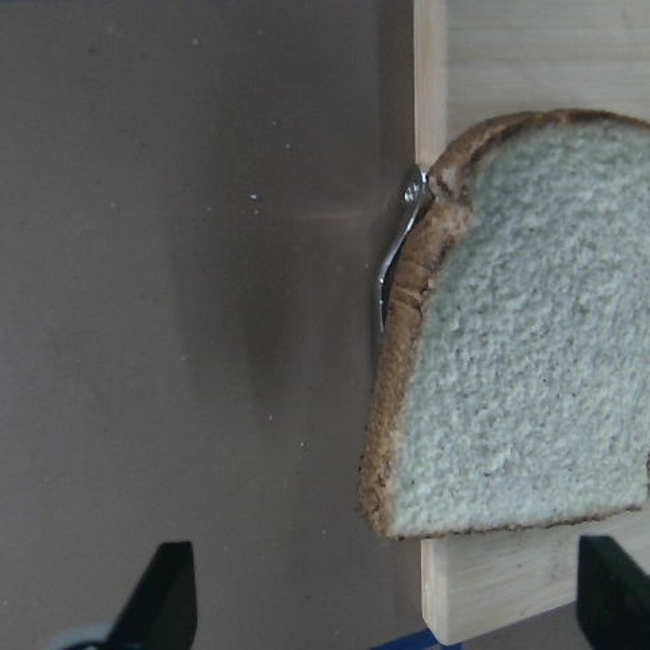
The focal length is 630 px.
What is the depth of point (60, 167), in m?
0.159
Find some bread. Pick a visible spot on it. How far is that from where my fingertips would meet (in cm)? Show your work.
Where the fingertips would meet: pixel (380, 551), depth ≈ 16.0 cm
Bread: pixel (546, 280), depth ≈ 18.8 cm
Forward = object depth - fingertip depth = 18.8 - 16.0 = 2.8 cm
Right of the fingertips ≈ 5.2 cm
Down from the fingertips ≈ -7.1 cm
Total distance = sqrt(forward^2 + right^2 + down^2) = sqrt(2.8^2 + 5.2^2 + (-7.1)^2) = 9.2 cm
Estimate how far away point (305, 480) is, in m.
0.210
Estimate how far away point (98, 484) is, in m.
0.186
